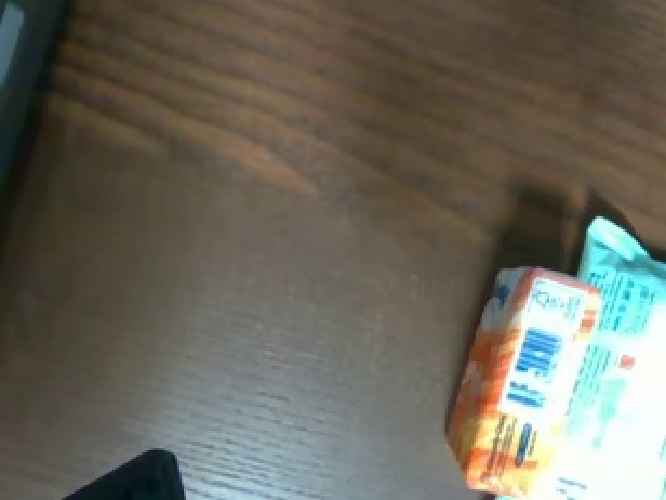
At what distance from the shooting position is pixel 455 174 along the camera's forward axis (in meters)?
0.278

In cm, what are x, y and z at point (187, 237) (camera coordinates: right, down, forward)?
(-5.4, -0.5, 28.4)

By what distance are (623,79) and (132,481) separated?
0.837ft

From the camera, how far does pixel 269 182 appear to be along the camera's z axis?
0.283 m

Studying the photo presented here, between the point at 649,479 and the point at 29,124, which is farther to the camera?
the point at 29,124

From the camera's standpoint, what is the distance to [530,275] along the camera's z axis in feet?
0.743

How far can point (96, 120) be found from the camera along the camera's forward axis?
0.943ft

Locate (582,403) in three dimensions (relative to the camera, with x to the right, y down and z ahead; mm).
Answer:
(85, 53, 228)

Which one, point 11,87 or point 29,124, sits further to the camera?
point 29,124

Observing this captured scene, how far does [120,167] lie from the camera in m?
0.286

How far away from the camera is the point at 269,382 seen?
0.917 ft

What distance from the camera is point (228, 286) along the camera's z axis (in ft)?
0.925

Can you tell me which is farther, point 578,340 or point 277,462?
point 277,462

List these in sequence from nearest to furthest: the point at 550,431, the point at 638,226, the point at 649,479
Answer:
1. the point at 550,431
2. the point at 649,479
3. the point at 638,226

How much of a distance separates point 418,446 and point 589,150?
0.138m

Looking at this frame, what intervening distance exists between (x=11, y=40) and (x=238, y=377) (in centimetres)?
13.7

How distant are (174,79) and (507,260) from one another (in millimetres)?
148

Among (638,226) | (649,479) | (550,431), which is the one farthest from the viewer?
(638,226)

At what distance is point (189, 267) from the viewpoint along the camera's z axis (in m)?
0.283

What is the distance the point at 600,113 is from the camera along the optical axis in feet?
0.904

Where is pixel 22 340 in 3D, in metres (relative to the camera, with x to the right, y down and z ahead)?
(-0.113, 0.034, 0.286)

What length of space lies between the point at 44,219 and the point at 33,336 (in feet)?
0.143

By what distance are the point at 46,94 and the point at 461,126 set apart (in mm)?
159
